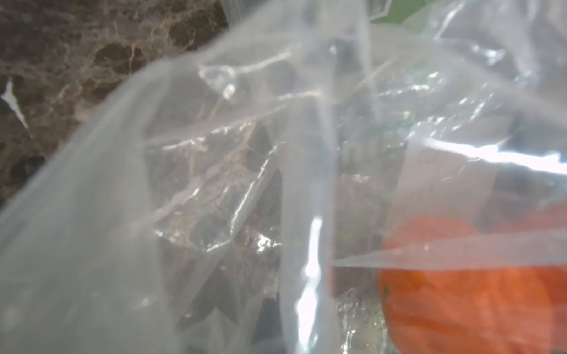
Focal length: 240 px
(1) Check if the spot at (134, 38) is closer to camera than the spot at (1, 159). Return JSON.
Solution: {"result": false}
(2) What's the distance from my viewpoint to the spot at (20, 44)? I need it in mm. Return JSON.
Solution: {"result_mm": 89}
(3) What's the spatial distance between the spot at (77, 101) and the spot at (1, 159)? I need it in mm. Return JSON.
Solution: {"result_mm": 31}
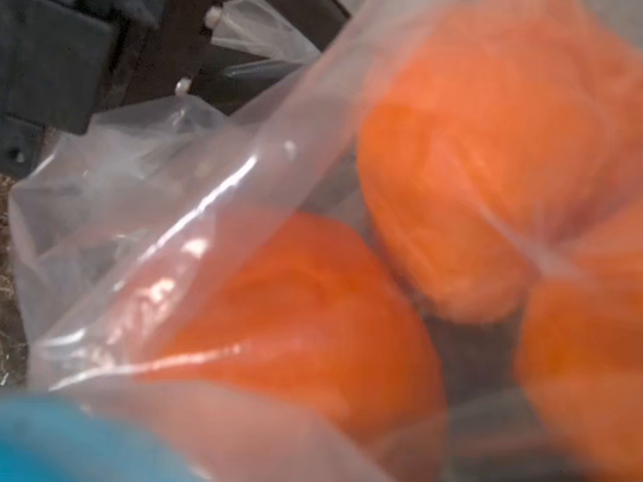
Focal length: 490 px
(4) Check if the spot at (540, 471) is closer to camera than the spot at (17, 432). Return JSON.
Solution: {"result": false}
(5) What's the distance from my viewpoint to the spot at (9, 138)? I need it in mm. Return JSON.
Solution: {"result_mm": 93}
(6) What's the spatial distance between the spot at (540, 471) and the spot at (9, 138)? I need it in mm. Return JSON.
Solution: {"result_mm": 112}
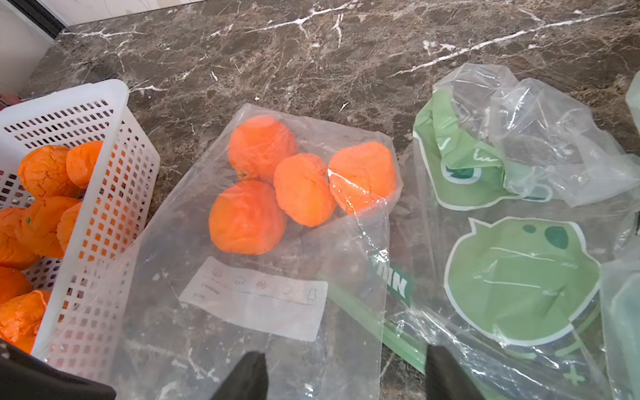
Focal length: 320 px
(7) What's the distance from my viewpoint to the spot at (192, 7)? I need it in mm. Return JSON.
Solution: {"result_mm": 622}
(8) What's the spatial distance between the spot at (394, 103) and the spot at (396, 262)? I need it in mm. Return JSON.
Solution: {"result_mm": 186}
